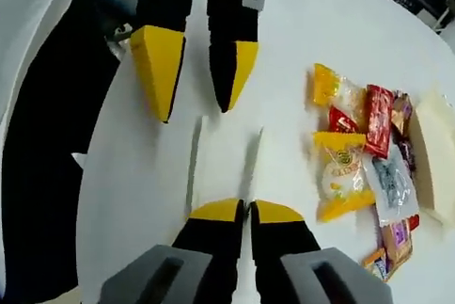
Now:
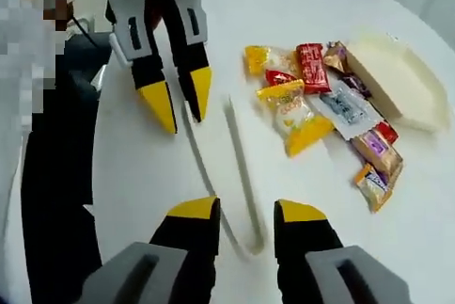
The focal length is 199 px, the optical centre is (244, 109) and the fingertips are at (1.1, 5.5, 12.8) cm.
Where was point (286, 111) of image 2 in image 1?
[339, 174]
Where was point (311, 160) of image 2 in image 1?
[337, 230]
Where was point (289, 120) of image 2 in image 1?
[336, 185]
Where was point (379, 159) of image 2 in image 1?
[394, 249]
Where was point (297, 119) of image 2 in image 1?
[346, 186]
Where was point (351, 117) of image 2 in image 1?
[393, 197]
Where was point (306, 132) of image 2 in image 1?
[348, 203]
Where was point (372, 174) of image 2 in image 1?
[381, 261]
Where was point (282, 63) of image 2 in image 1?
[350, 103]
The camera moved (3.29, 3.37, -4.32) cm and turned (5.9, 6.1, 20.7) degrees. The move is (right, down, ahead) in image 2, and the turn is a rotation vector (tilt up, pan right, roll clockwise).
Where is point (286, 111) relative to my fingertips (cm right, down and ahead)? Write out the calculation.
In image 1: (339, 174)
Lens distortion: too large to triangulate
Depth by eye ≈ 17.4 cm
Right of the camera = (x - centre x) × depth / focal length = (286 - 244) × 17.4 / 199 = 3.7 cm
Down from the camera = (y - centre y) × depth / focal length = (111 - 109) × 17.4 / 199 = 0.2 cm
From the fingertips = (right, down, depth) - fingertips = (3.7, 0.2, 17.4) - (1.1, 5.5, 12.8) = (2.6, -5.3, 4.6) cm
Would the fingertips close on that exact spot? no
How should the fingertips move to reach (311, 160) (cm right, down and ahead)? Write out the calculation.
In image 1: (337, 230)
Lens distortion: too large to triangulate
Depth by eye ≈ 16.8 cm
Right of the camera ≈ 6.1 cm
Down from the camera ≈ 4.6 cm
From the fingertips = (right, down, depth) - fingertips = (6.1, 4.6, 16.8) - (1.1, 5.5, 12.8) = (5.0, -0.9, 4.0) cm
Would the fingertips close on that exact spot? no
